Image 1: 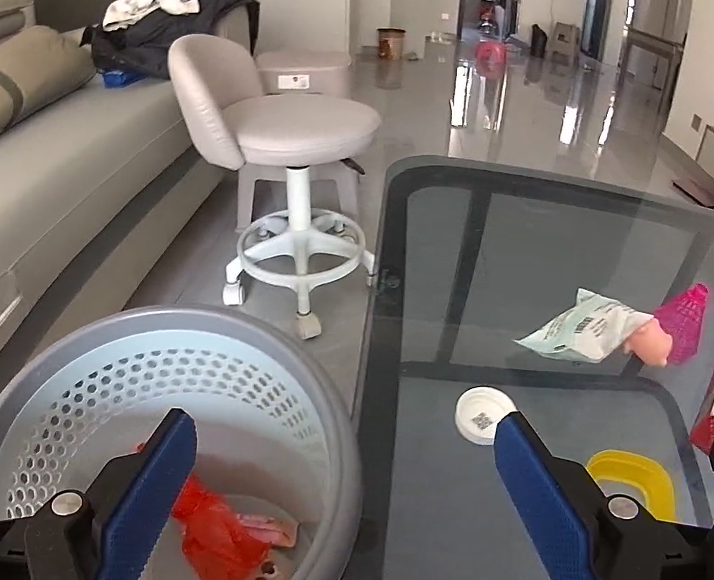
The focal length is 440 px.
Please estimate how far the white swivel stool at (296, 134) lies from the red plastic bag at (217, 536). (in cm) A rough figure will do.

61 cm

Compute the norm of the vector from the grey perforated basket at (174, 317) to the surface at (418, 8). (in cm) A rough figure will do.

406 cm

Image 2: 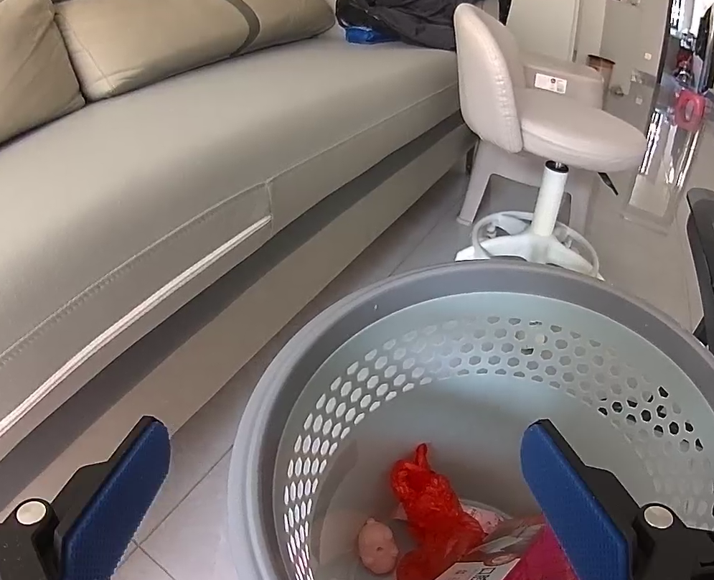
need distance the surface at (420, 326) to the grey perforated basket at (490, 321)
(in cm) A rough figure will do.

5 cm

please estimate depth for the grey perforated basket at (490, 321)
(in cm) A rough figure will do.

27 cm

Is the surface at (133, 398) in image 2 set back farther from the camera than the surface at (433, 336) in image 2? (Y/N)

Y

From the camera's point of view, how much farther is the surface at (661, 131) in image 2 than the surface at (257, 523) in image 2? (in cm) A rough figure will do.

232 cm

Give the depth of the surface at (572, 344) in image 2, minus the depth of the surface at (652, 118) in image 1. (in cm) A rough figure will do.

-287 cm

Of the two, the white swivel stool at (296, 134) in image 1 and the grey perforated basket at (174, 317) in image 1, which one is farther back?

the white swivel stool

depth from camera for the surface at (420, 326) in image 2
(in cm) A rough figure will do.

26 cm

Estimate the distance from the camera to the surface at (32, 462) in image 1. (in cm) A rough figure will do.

25 cm

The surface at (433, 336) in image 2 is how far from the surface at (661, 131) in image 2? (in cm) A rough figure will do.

327 cm

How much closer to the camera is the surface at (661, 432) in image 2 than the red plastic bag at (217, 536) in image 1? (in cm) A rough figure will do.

11 cm

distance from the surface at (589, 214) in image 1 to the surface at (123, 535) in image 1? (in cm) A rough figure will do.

61 cm

